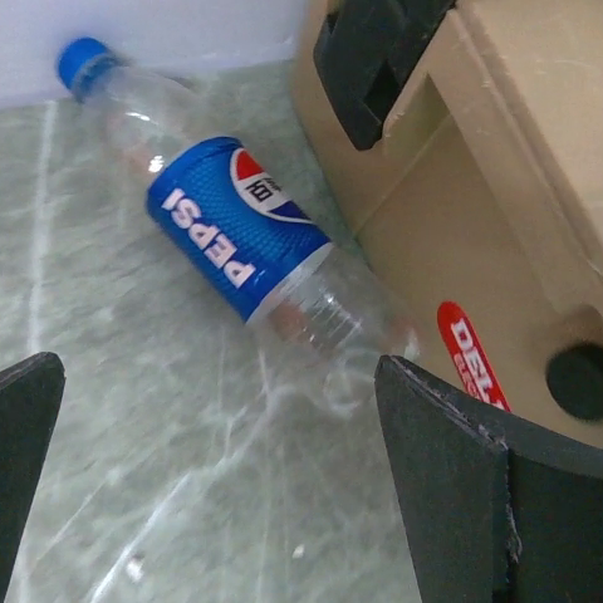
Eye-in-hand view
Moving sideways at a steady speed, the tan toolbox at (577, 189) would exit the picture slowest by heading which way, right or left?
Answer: left
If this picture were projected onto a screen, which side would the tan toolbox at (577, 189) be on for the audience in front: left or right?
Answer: right
